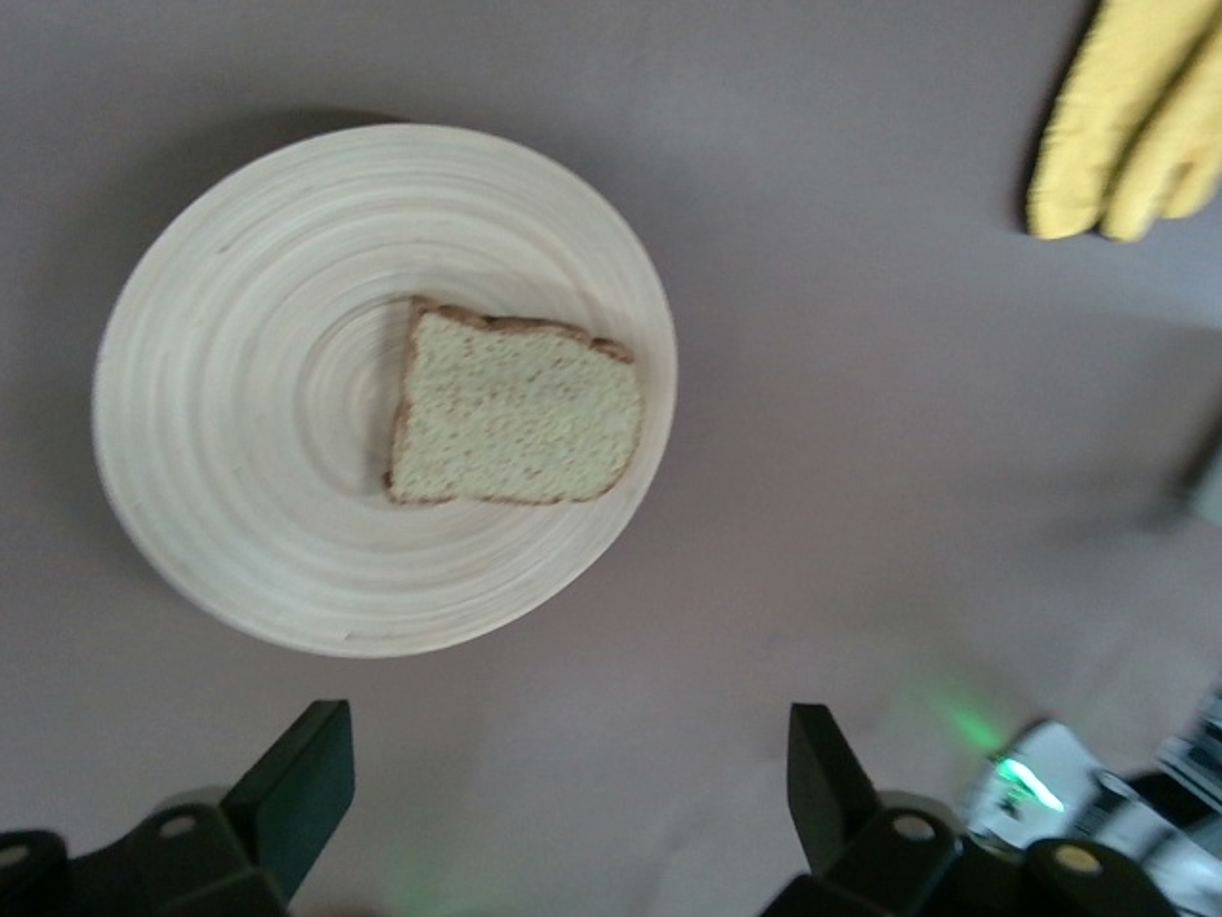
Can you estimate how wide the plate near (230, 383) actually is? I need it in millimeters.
Just about 298mm.

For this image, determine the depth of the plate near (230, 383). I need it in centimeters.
About 36.3cm.

